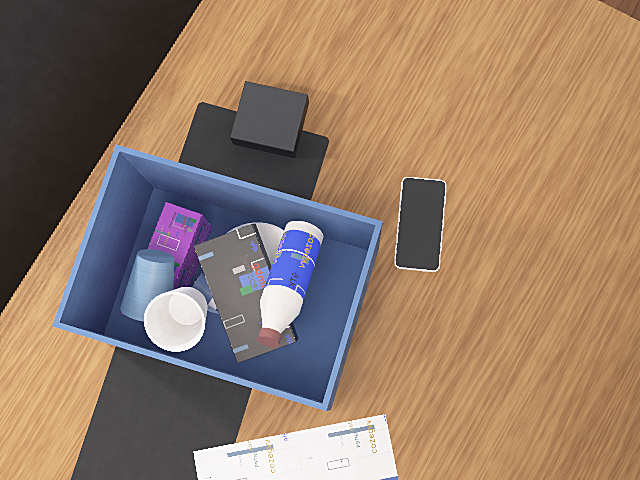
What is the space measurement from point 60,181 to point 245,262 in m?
0.82

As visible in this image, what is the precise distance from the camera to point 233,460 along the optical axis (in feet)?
4.58

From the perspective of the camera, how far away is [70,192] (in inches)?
79.21

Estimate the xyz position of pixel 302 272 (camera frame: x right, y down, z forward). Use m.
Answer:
(-0.023, 0.044, 1.234)

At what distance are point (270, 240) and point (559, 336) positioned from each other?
466 mm

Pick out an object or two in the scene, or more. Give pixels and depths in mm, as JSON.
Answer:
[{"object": "box", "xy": [269, 119], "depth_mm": 1445}, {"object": "bottle", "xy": [288, 280], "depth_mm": 1220}]

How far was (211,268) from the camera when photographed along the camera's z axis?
1267 millimetres

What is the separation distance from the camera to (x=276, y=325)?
1202 millimetres

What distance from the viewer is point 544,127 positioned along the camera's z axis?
146.7cm

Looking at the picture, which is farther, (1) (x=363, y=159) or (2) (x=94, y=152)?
(2) (x=94, y=152)

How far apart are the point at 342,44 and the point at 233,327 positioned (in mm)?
524

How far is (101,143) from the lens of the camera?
79.78 inches

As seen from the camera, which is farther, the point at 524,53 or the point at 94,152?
the point at 94,152

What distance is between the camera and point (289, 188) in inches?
57.71

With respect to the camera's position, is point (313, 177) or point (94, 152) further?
point (94, 152)

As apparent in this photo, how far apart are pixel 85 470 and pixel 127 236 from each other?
362 mm

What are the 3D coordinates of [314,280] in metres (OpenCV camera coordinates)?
(-0.009, 0.063, 1.436)

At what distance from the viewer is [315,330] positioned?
4.665ft
